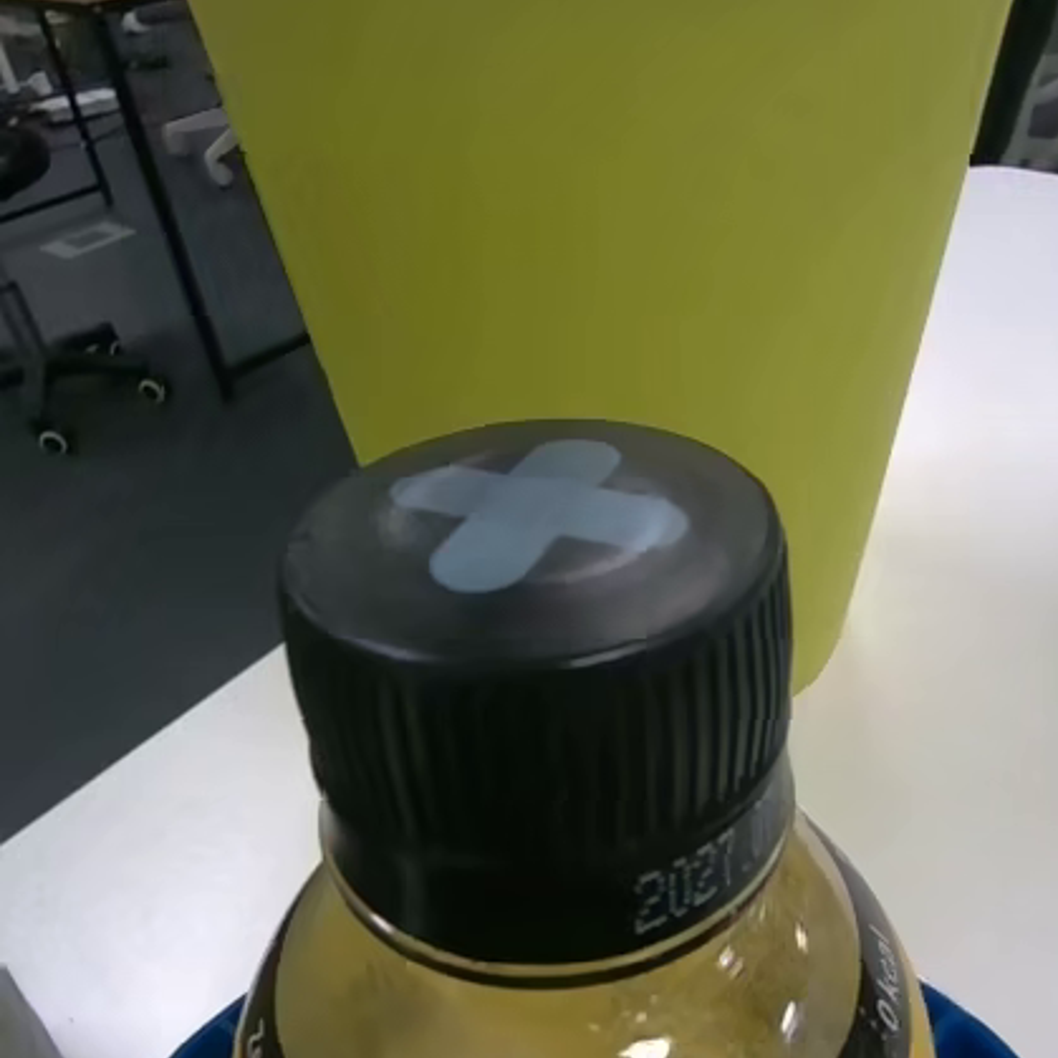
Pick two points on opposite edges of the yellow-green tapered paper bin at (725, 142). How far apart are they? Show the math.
Actual span: about 17.1 cm
Opposite edges: (215, 64), (938, 261)
Apparent span = sqrt((938 - 215)^2 + (261 - 64)^2) = 749 px
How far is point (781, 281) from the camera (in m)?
0.209
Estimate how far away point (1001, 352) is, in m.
0.503
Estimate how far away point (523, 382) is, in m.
0.221
